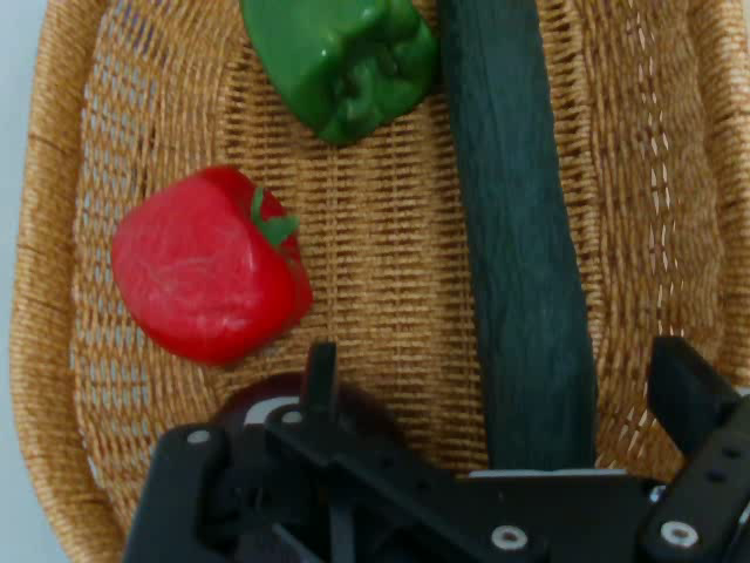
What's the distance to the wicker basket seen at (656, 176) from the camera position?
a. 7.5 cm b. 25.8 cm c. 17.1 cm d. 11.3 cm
b.
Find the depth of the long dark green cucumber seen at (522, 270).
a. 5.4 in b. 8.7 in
b.
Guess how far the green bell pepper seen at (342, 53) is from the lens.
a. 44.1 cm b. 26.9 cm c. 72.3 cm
b.
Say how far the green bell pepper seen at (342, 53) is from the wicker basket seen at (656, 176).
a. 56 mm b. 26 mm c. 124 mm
c.
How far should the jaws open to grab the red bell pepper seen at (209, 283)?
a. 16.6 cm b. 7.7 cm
b.
